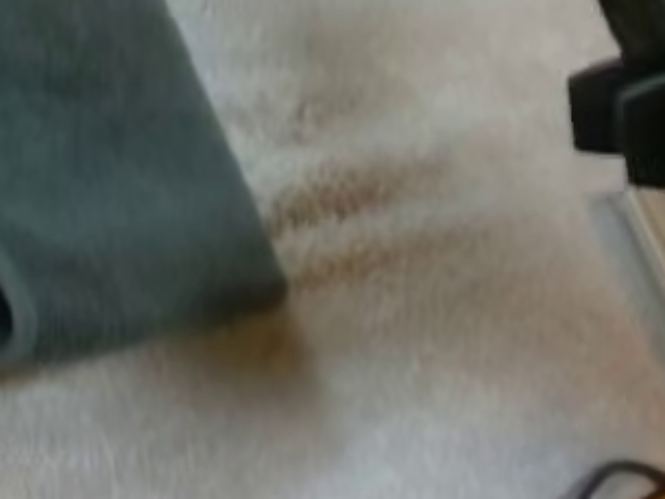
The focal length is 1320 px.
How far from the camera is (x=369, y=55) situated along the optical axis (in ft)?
1.86

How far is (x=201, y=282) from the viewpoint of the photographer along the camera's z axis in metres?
0.43

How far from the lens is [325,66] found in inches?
21.48

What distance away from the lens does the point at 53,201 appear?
0.41 metres

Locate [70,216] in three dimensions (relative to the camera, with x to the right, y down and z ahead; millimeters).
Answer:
(-82, -10, 410)

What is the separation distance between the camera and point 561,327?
0.59 m

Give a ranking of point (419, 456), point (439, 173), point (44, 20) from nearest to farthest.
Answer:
1. point (44, 20)
2. point (419, 456)
3. point (439, 173)

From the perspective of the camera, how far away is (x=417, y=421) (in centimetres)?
50.3

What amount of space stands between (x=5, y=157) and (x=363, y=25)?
213 mm

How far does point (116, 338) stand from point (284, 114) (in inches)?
6.03

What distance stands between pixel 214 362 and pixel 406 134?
0.16 m

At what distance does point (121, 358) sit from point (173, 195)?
6.0cm

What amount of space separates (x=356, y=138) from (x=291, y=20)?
0.179 feet

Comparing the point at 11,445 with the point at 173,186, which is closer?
the point at 11,445

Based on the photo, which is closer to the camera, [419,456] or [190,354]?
[190,354]

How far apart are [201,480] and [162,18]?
0.16m

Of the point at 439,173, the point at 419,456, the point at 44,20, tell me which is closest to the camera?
the point at 44,20

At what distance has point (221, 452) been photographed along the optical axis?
1.419ft

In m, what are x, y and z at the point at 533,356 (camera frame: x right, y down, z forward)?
(0.084, 0.045, 0.566)

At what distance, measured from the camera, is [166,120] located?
1.501ft

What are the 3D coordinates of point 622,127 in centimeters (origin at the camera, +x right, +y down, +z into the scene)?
(6.1, -2.6, 29.0)

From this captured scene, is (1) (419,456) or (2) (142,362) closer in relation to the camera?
(2) (142,362)

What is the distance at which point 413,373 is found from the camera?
0.51 m
